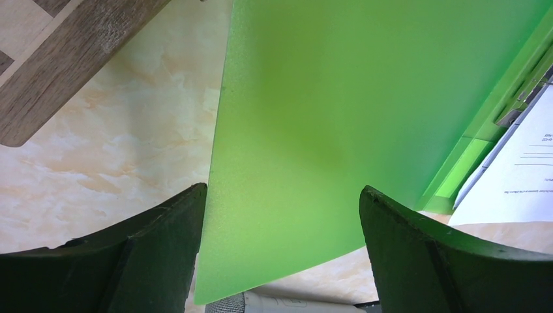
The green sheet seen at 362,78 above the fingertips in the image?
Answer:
yes
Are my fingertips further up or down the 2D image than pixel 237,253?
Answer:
up
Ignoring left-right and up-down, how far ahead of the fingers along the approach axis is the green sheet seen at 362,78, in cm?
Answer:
approx. 5.6 centimeters
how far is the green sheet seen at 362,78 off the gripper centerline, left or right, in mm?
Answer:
46 millimeters to the right
